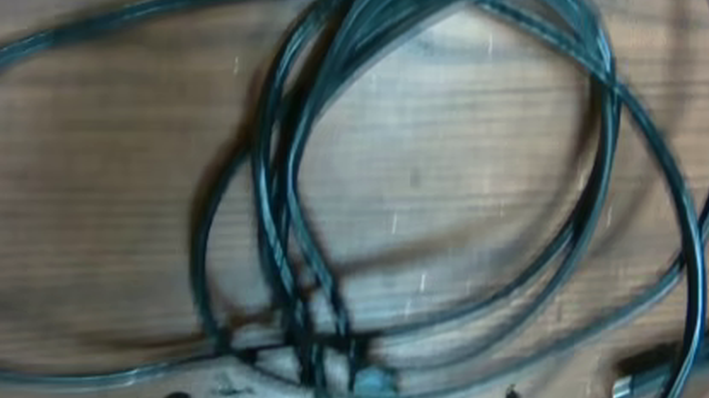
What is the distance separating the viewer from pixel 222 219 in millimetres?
164

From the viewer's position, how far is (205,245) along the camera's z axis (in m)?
0.165

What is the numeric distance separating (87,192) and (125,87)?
3.2cm

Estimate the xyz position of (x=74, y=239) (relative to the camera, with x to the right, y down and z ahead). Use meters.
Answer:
(-0.081, 0.012, 0.160)

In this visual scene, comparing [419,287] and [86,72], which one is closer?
[86,72]

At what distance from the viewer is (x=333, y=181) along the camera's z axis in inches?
6.50

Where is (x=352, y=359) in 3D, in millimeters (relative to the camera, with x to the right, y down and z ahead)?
(-1, 54, 184)

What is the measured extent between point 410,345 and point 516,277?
0.042 meters

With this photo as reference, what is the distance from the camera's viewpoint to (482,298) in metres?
0.184

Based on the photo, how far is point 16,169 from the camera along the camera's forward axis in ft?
0.500

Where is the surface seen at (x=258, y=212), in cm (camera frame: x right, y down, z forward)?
(-2.7, 0.4, 16.0)

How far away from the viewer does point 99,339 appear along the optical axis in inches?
6.69

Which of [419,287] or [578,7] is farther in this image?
[419,287]

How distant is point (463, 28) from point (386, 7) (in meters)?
0.023

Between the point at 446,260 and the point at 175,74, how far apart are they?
0.098 metres

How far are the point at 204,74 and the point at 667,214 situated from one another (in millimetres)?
153

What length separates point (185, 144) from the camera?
6.16 inches

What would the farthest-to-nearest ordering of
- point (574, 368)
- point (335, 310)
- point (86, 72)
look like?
point (574, 368)
point (335, 310)
point (86, 72)

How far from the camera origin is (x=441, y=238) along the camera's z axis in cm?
17.5

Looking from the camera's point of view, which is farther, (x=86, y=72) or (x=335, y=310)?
(x=335, y=310)

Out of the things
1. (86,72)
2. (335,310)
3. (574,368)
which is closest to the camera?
(86,72)

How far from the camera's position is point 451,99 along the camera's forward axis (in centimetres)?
16.3

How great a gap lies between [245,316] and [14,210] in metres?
0.072
